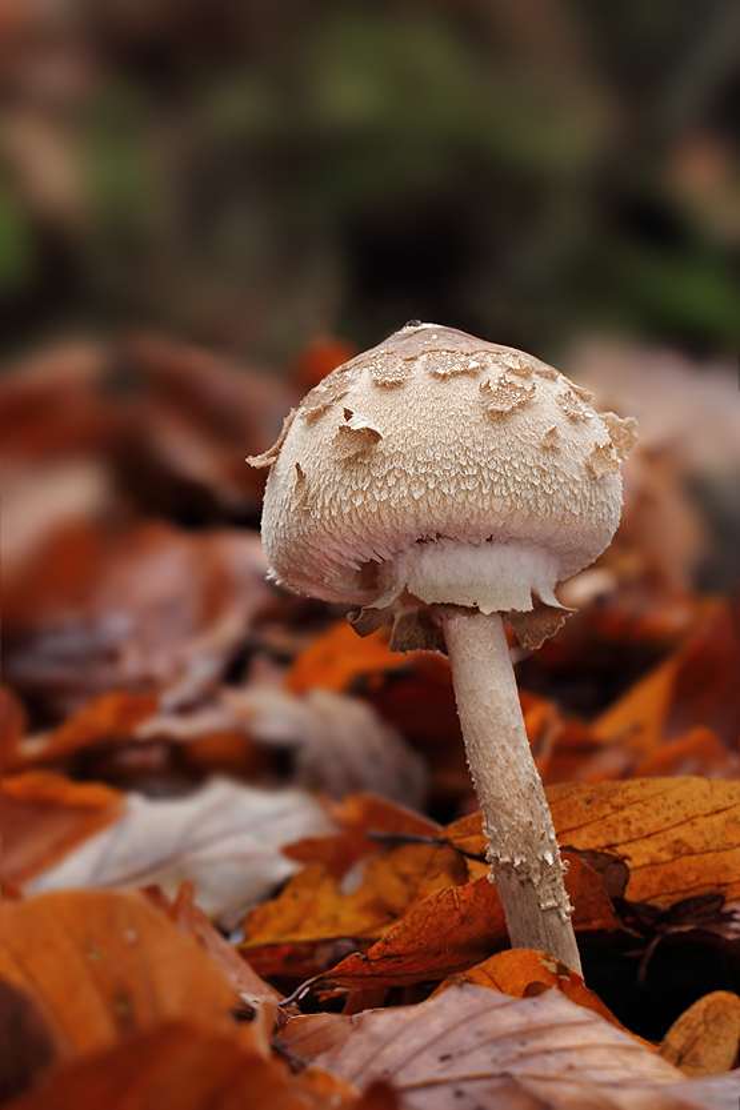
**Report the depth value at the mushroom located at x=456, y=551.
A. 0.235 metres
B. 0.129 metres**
A

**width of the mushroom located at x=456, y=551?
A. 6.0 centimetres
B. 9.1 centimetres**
A

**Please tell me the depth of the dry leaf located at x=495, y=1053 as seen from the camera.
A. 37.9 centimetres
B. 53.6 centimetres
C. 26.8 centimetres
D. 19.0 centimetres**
D

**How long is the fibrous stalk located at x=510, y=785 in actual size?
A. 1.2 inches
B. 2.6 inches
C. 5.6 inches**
B

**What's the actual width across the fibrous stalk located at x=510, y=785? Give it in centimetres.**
1.1 centimetres.

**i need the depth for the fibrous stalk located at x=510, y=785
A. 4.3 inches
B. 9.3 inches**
B

